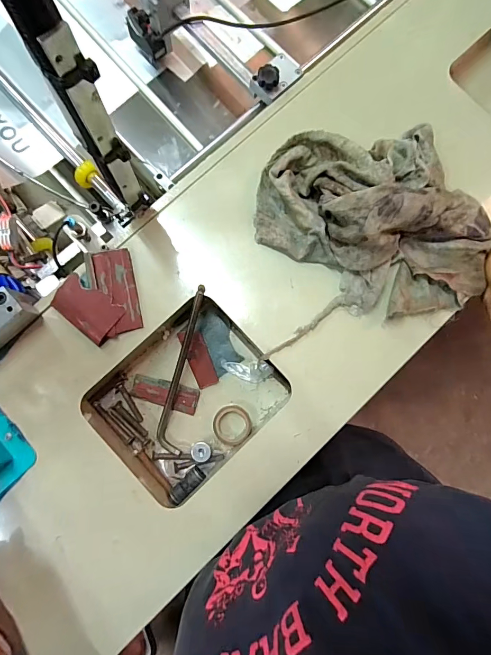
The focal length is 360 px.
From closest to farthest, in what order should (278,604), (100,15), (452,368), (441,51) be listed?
(278,604) < (441,51) < (100,15) < (452,368)

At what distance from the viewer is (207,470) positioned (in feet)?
1.436

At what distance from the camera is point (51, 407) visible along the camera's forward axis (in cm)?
39.4

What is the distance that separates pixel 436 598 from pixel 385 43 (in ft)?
1.864

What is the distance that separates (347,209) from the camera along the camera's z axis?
361 mm

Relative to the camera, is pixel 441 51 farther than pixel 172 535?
Yes

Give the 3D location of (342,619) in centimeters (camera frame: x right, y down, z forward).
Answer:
(5.6, 16.9, 21.3)

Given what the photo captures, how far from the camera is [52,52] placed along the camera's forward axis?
0.684ft

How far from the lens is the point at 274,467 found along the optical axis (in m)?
0.394

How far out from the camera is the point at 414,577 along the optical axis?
20.4 centimetres

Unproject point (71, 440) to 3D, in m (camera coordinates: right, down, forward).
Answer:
(-0.187, 0.121, 0.390)

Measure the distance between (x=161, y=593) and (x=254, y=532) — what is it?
13.8cm

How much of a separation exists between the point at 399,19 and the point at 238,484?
0.591 metres

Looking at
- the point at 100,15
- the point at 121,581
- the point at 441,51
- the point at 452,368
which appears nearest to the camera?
the point at 121,581

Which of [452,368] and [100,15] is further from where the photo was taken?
[452,368]

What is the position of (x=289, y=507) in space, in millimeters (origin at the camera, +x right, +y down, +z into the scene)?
(40, 164, 334)

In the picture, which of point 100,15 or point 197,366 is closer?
point 197,366

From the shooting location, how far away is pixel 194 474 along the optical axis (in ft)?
1.406

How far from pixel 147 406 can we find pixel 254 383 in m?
0.135

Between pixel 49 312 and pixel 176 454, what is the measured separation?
219mm

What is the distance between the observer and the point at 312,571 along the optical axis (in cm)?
25.1

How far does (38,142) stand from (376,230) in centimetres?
50.8

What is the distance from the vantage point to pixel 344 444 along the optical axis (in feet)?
1.508
